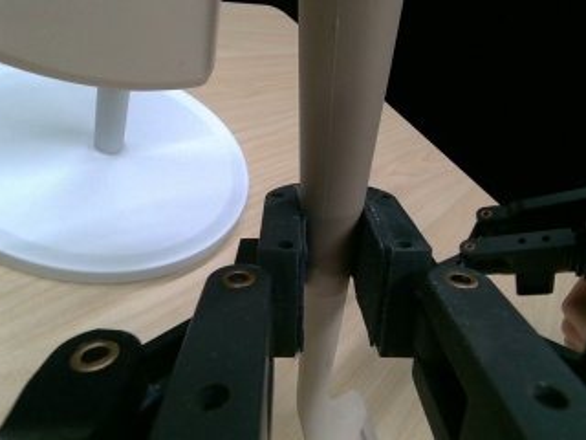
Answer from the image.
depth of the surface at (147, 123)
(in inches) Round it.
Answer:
12
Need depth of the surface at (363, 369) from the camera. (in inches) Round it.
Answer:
11
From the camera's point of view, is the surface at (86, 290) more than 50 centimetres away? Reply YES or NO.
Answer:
NO
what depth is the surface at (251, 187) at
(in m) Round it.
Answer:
0.33
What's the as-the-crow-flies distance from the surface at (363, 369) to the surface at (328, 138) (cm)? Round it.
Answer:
23
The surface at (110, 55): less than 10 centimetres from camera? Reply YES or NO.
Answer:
NO
